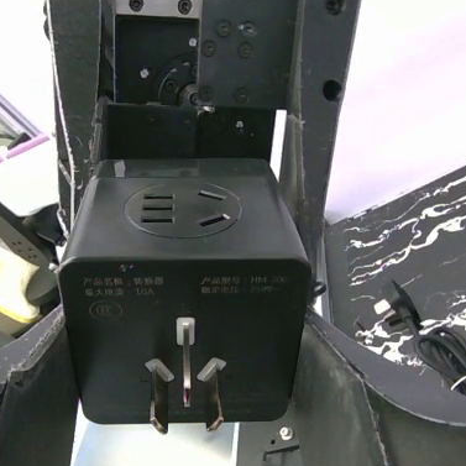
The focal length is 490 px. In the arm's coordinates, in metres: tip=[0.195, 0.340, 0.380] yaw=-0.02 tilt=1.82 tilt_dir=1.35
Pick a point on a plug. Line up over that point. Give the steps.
Plug: at (401, 312)
Going straight down, the gripper lands at: (186, 311)
Error right in the image ≈ 0.034 m
Error up in the image ≈ 0.299 m
Image right, in the arm's axes = (cos(yaw), sin(yaw)) = (cos(-0.02), sin(-0.02)) = (1.000, -0.020)
Image up, in the arm's axes = (-sin(yaw), cos(yaw)) = (0.020, 1.000)
Move = error right × image right + error up × image up = 0.034 × (1.000, -0.020) + 0.299 × (0.020, 1.000) = (0.040, 0.298) m
Target = tip + move = (0.195, 0.340) + (0.040, 0.298) = (0.235, 0.638) m
Distance to move = √(0.040² + 0.298²) = 0.301 m
Lined up before moving (within 0.02 m)? 0.301 ≥ 0.02, so no
